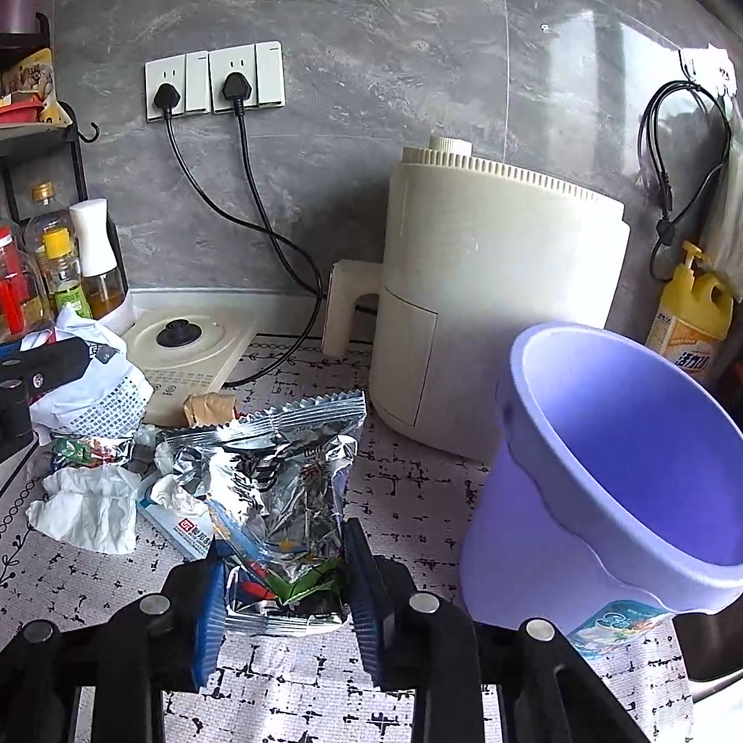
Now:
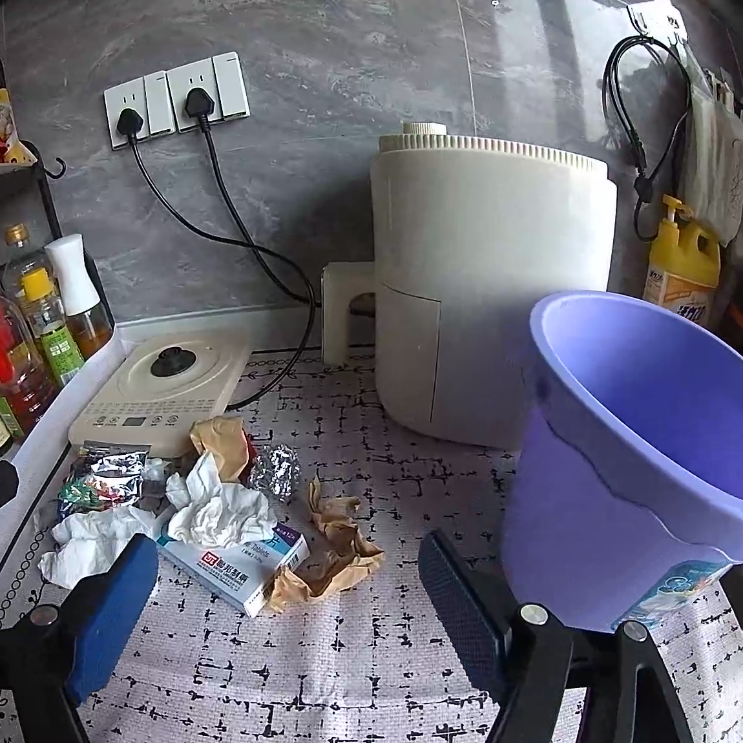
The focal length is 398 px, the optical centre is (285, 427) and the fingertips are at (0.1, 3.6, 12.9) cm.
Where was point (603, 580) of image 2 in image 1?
[546, 602]
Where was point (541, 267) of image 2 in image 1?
[542, 296]
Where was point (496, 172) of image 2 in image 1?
[509, 198]
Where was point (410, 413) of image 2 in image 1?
[396, 414]
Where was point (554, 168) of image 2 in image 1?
[566, 202]
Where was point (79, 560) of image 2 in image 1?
[65, 512]
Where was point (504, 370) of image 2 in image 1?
[491, 387]
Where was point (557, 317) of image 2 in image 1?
[542, 346]
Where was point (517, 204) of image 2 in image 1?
[524, 232]
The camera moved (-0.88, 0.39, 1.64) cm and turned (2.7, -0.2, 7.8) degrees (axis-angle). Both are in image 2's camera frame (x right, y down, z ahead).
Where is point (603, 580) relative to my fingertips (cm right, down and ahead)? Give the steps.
Match in image 1: (546, 602)
Lens distortion: too large to triangulate
Depth by eye ≈ 12.9 cm
Right of the camera ≈ 14.7 cm
Down from the camera ≈ 7.1 cm
Offset = (right, down, depth) - fingertips = (14.7, 7.1, 12.9) - (0.1, 3.6, 12.9) = (14.6, 3.5, 0.0) cm
If I closed now, would that point be between the fingertips? no
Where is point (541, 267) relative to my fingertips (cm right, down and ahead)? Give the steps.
Match in image 1: (542, 296)
Lens distortion: too large to triangulate
Depth by eye ≈ 21.1 cm
Right of the camera ≈ 17.3 cm
Down from the camera ≈ -10.8 cm
Offset = (right, down, depth) - fingertips = (17.3, -10.8, 21.1) - (0.1, 3.6, 12.9) = (17.2, -14.4, 8.2) cm
If I closed now, would that point be between the fingertips? no
